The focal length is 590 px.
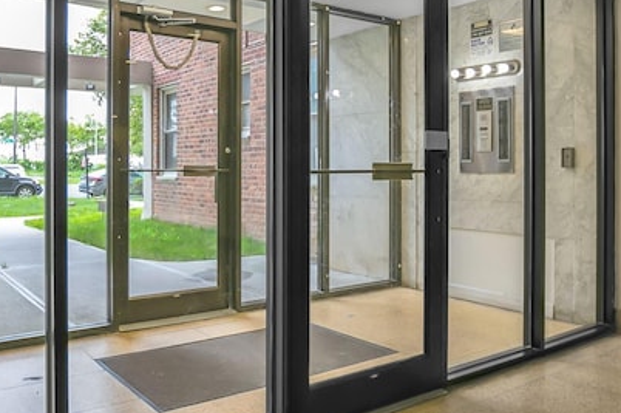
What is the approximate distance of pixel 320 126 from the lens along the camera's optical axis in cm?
354

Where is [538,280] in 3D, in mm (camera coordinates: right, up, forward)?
(1451, -468, 3886)

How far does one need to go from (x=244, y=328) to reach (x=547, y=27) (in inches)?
129

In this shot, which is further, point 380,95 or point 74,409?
point 380,95

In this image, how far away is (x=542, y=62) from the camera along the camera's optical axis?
3834mm

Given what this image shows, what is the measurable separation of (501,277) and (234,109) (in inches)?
100

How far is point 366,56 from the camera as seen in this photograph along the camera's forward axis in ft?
14.7

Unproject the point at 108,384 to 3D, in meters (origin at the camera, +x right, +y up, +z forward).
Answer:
(-1.13, -0.99, 3.29)

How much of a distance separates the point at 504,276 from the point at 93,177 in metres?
3.22

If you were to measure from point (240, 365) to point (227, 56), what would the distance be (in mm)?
2513

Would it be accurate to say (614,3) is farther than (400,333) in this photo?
Yes

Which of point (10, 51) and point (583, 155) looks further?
point (583, 155)

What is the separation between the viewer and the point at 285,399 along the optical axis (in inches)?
104

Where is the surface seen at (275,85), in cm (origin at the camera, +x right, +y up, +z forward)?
(-16, 54, 262)

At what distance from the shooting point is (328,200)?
3.85 meters

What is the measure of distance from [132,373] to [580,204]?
11.4 ft

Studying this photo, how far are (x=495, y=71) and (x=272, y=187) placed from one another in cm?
276

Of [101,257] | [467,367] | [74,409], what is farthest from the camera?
[101,257]

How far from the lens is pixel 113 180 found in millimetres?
4223

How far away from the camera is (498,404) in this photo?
3136mm

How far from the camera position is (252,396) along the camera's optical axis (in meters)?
3.19

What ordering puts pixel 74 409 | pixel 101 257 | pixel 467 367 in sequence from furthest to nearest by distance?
1. pixel 101 257
2. pixel 467 367
3. pixel 74 409

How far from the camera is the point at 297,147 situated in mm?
2630
